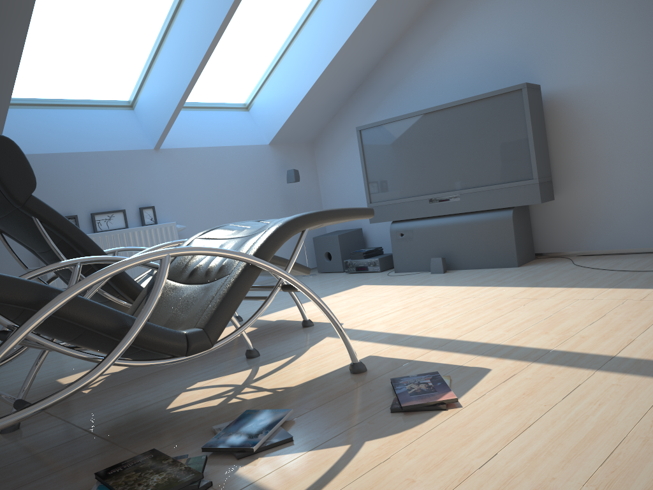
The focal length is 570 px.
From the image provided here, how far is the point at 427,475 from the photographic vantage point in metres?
1.46

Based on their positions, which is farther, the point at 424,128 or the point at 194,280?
the point at 424,128

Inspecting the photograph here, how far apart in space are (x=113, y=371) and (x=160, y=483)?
70.5 inches

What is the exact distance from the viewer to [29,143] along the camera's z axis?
4.60 meters

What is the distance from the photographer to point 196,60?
459 centimetres

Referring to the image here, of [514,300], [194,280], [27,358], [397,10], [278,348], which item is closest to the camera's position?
[194,280]

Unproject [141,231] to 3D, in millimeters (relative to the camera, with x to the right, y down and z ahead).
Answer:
(-1646, -122, 5042)

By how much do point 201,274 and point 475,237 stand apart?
3.06 meters

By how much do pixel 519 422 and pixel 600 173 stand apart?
341 cm

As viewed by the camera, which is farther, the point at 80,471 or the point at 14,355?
the point at 14,355

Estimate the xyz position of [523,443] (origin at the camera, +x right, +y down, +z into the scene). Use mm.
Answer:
(543, 547, 1562)

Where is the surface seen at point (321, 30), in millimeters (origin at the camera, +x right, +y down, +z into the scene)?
(-52, -2064, 5454)

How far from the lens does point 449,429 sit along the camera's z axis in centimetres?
172

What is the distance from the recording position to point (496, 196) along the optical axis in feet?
15.4

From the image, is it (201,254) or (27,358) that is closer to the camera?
(201,254)

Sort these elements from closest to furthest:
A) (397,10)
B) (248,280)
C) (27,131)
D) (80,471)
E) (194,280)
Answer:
(80,471), (248,280), (194,280), (27,131), (397,10)

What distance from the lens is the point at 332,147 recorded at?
6.53 m

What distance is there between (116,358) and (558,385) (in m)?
1.46

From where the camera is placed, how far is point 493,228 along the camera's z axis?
4.72m

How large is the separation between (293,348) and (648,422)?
1.83 meters

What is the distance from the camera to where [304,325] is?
3536 millimetres

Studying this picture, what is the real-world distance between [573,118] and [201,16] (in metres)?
3.09

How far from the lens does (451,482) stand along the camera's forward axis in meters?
1.41
